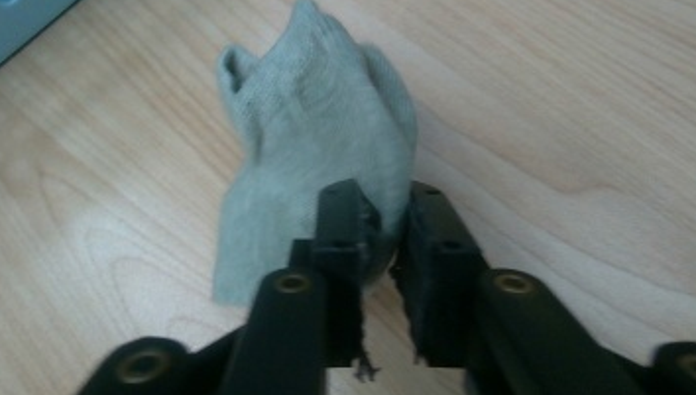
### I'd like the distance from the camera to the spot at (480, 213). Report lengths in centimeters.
The range from the camera to the spot at (480, 213) is 14.3 cm.

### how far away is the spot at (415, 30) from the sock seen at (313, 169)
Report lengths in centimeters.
Straight-line distance, the sock seen at (313, 169) to the spot at (415, 30): 8.4 cm.

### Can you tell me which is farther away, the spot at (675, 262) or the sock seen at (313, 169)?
In terms of distance to the camera, between the spot at (675, 262) and the sock seen at (313, 169) the larger belongs to the spot at (675, 262).

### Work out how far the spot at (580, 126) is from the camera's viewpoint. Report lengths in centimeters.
The z-distance from the camera to the spot at (580, 126) is 15.0 cm.

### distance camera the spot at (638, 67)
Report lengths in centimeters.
The spot at (638, 67) lies at roughly 15.6 cm from the camera.

